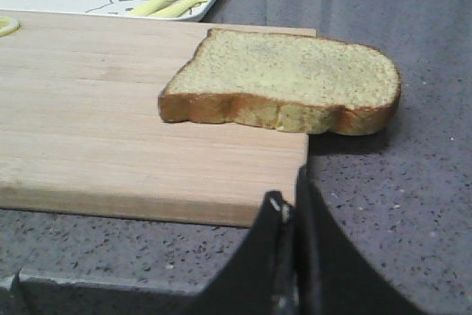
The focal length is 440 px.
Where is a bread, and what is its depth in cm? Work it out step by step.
Location: (282, 80)
Edge pixels: (176, 72), (401, 91)
Span in pixels = √((401 - 176)² + (91 - 72)²) = 226 px
Physical span ≈ 14.2 cm
Depth = focal length × physical span / span in pixels = 440 × 14.2 / 226 = 27.6 cm
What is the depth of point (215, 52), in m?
0.314
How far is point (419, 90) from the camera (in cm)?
34.7
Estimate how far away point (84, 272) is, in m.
0.185
